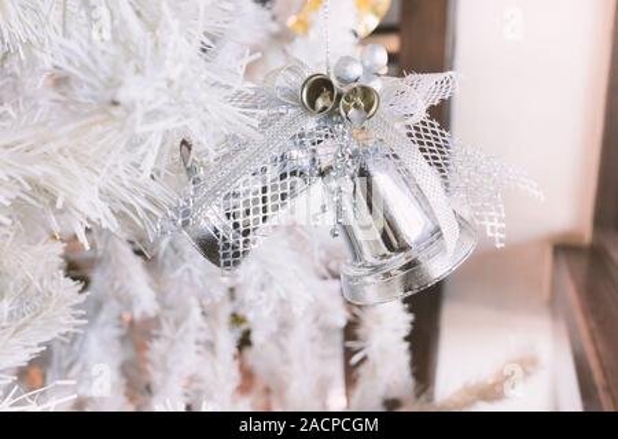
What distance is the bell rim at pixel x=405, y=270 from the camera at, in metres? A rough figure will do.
Approximately 0.31 m

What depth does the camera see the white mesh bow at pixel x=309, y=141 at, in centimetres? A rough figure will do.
Approximately 30 cm

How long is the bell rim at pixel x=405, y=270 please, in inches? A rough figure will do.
Approximately 2 in

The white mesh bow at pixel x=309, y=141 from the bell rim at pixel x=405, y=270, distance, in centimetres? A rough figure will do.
Approximately 6 cm

